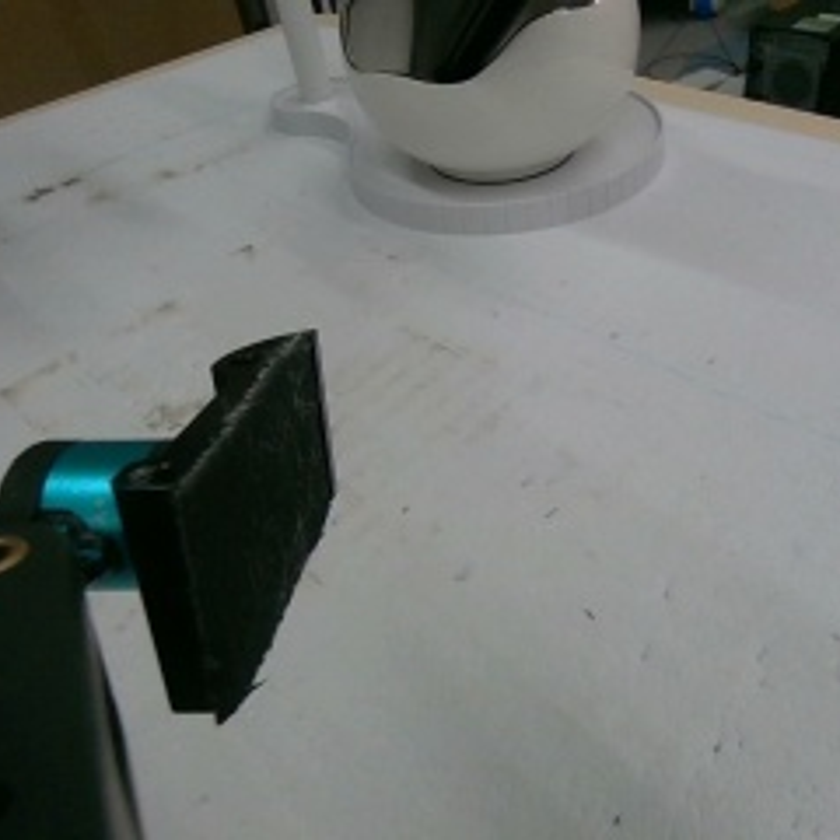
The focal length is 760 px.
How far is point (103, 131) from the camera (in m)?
0.494
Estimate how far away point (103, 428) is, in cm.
27.2
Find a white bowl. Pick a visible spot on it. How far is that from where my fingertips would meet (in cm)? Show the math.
Where the fingertips would meet: at (595, 463), depth: about 11.2 cm
White bowl: at (491, 127), depth: about 32.1 cm
Ahead = object depth - fingertip depth = 32.1 - 11.2 = 20.9 cm
Right of the fingertips: about -2.7 cm
Down from the fingertips: about -13.0 cm
Total distance = sqrt(ahead^2 + right^2 + down^2) = sqrt(20.9^2 + (-2.7)^2 + (-13.0)^2) = 24.8 cm
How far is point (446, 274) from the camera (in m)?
0.328
